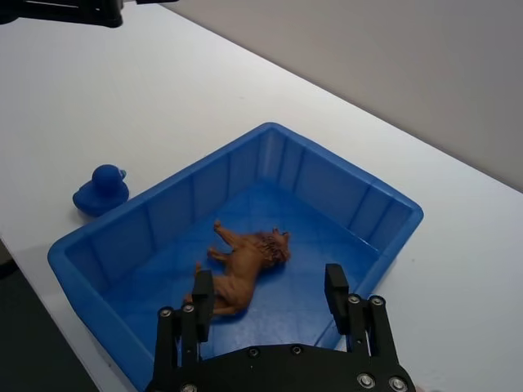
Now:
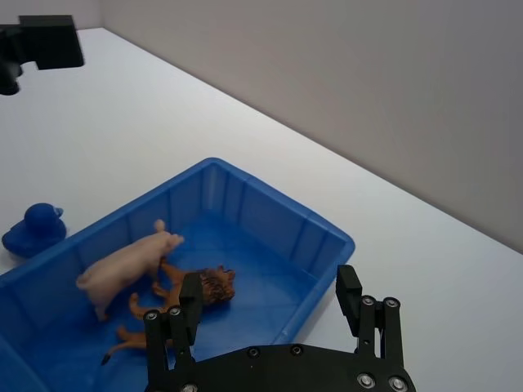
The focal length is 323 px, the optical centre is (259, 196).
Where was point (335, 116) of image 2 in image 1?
[392, 83]
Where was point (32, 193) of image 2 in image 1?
[94, 157]
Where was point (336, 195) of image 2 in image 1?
[392, 166]
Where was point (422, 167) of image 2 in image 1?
[488, 138]
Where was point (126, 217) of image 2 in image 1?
[190, 178]
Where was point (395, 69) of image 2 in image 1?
[467, 27]
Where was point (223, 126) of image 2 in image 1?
[273, 94]
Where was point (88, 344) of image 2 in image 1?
[156, 298]
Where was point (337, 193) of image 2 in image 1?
[393, 164]
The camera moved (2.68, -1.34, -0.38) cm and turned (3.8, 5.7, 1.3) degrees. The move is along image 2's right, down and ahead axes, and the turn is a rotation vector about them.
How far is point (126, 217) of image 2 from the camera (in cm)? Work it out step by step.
Same point in image 1: (190, 178)
Lens distortion: small
With the camera's turn undone = (190, 178) rotated by (-3.8, -5.7, -1.3) degrees = (156, 201)
Shift in x = 156 - 126 = 30 px
Pixels from centre = 156 - 259 = -103 px
Depth = (focal length · move right - pixels from centre · move ahead) / shift = (323 · 2.68 - (-103) · (-0.38)) / 30 = (865.64 - 39.14) / 30 = 826.5 / 30 = 27.6 cm
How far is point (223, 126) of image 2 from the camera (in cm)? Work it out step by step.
Same point in image 1: (273, 94)
Lens distortion: small
With the camera's turn undone = (273, 94) rotated by (-3.8, -5.7, -1.3) degrees = (239, 117)
Shift in x = 239 - 223 = 16 px
Pixels from centre = 239 - 259 = -20 px
Depth = (focal length · move right - pixels from centre · move ahead) / shift = (323 · 2.68 - (-20) · (-0.38)) / 16 = (865.64 - 7.6) / 16 = 858.04 / 16 = 53.6 cm
